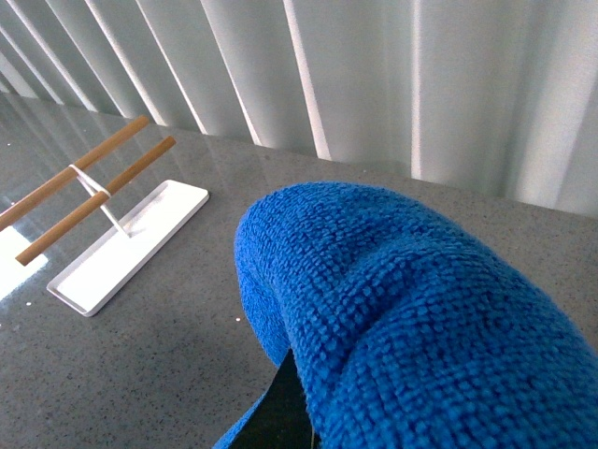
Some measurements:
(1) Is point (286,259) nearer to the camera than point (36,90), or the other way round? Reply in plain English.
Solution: That would be point (286,259).
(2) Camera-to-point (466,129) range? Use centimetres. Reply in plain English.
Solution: It's 45.8 cm away.
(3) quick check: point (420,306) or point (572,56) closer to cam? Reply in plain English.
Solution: Looks like point (420,306).
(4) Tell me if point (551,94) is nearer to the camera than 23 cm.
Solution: No
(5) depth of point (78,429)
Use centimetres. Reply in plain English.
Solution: 37.5 cm from the camera.
